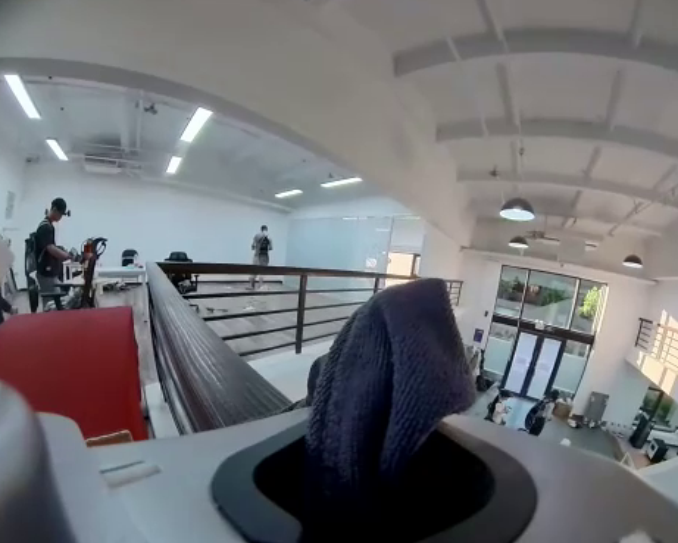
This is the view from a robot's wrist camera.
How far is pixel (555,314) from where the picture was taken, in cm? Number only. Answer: 449.1
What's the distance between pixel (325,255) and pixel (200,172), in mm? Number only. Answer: 4104
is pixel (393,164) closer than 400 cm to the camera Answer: yes
